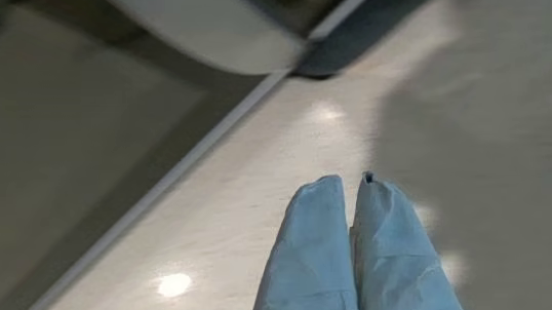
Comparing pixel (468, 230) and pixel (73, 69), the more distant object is pixel (468, 230).
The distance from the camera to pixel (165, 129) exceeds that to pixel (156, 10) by 12.4 cm.
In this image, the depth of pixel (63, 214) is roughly 38.2 cm.
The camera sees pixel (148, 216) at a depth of 45.5 cm.
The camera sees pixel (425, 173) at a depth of 38.8 cm.
